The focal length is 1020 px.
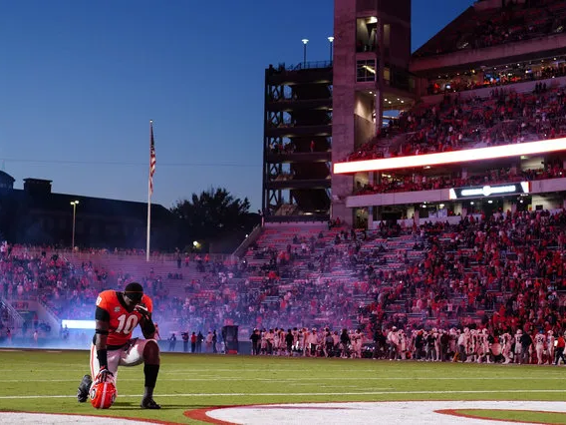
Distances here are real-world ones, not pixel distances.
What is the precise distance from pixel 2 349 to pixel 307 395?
26.6 meters

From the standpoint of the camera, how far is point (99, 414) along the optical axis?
10036 millimetres

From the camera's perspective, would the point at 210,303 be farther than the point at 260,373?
Yes

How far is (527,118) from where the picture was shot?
188ft

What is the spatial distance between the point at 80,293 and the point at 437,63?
95.5 ft

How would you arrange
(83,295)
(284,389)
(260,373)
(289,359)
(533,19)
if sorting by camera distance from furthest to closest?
(533,19) > (83,295) > (289,359) > (260,373) > (284,389)

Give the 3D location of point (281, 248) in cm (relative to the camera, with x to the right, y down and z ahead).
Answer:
(-9, 223, 6288)

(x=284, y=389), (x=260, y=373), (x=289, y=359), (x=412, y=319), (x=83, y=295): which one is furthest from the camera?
(x=83, y=295)

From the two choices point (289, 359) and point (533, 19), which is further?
point (533, 19)

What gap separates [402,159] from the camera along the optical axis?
61.0 meters

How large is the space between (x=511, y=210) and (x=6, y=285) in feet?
89.9

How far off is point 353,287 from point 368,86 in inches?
767

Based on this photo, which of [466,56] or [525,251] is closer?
[525,251]

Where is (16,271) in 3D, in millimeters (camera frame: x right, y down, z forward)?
(-14355, 3193, 55035)

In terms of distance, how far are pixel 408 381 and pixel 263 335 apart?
26.8m

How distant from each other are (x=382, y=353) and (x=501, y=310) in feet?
17.4

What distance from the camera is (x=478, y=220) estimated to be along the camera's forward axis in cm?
5410

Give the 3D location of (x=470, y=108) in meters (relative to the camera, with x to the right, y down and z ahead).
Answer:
(11.43, -6.34, 62.39)

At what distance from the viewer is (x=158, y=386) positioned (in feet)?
53.5

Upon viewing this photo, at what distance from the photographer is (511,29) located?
6616 centimetres

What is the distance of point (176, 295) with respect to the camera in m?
58.4

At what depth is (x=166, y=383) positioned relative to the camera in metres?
17.4

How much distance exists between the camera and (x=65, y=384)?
645 inches
